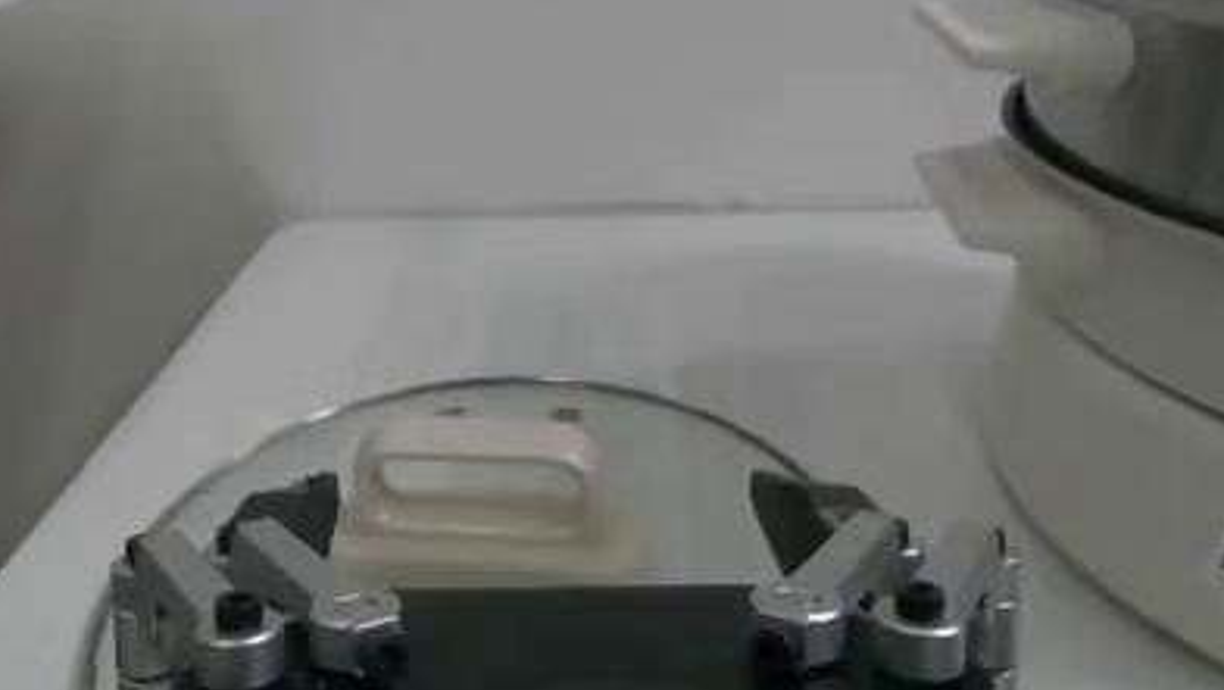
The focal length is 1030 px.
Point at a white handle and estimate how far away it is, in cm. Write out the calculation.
Position in the image: (1022, 29)
Endpoints: (927, 0), (1130, 61)
Size in the image = √((1130 − 927)² + (61 − 0)²) = 212 px
Real size ≈ 7.0 cm
Depth = focal length × real size ÷ size in the image = 1030 × 7.0 ÷ 212 = 34.0 cm
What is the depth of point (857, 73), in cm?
65.0
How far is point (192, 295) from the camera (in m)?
0.770
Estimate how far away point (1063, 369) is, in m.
0.349
